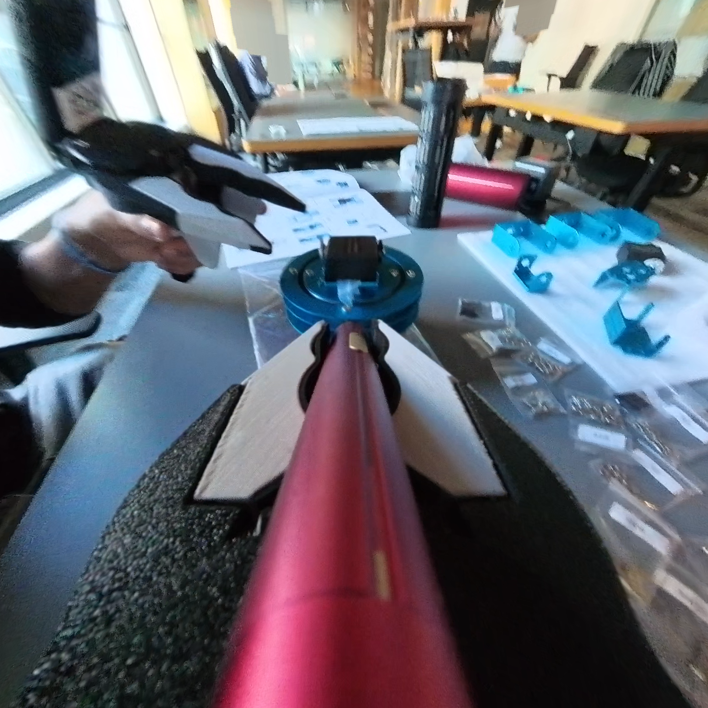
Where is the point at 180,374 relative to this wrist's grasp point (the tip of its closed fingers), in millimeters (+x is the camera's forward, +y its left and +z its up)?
(122, 159, -34)

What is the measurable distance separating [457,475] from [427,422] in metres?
0.016

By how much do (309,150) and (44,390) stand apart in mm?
993

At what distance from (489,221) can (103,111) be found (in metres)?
0.506

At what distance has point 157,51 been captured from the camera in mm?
3319

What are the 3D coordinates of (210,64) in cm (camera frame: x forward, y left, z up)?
(229.3, 110.9, 223.6)

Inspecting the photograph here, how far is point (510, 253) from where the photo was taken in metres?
0.405

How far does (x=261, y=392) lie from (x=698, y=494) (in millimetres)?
286

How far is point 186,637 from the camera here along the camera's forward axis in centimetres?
4.1

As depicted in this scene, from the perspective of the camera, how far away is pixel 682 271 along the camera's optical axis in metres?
0.373

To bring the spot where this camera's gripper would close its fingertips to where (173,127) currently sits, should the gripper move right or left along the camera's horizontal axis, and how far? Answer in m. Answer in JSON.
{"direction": "left", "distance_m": 2.222}

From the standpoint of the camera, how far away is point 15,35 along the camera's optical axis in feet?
0.539

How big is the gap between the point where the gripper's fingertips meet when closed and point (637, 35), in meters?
5.983

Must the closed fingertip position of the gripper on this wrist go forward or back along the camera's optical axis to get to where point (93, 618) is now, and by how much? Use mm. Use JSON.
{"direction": "back", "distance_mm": 106}

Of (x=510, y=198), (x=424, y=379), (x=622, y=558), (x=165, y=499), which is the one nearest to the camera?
(x=165, y=499)

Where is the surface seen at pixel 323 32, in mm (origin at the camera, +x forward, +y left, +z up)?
(4824, 500, 5219)

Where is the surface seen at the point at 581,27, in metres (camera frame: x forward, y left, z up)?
(4.047, -3.102, 4.449)

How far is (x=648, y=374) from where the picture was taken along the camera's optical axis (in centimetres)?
26.1

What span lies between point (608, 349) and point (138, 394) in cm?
43.4

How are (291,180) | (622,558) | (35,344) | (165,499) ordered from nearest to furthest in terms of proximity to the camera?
1. (165,499)
2. (622,558)
3. (35,344)
4. (291,180)

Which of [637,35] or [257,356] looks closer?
[257,356]

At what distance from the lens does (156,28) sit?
3203 millimetres

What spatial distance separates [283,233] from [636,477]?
501 mm

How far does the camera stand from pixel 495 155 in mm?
3533

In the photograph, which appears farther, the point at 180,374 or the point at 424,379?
the point at 180,374

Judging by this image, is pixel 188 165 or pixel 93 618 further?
pixel 188 165

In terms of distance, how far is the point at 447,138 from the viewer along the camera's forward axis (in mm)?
406
